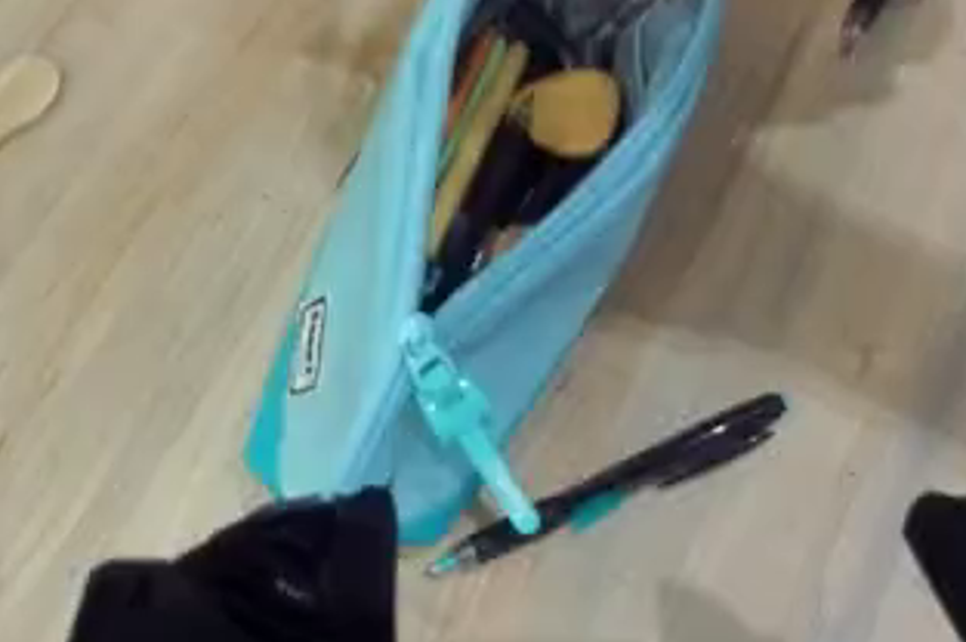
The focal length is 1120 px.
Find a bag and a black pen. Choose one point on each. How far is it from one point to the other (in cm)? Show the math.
Bag: pixel (399, 396), depth: about 32.7 cm
Black pen: pixel (736, 433), depth: about 40.8 cm
Offset across the image: about 12.2 cm
Depth offset = 40.8 - 32.7 = 8.1 cm
Straight-line distance = sqrt(offset across the image^2 + depth offset^2) = sqrt(12.2^2 + 8.1^2) = 14.6 cm
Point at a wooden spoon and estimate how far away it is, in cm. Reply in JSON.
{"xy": [23, 94], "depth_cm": 44.7}
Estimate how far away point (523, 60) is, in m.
0.428
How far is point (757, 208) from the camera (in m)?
0.443
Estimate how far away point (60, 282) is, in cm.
42.8
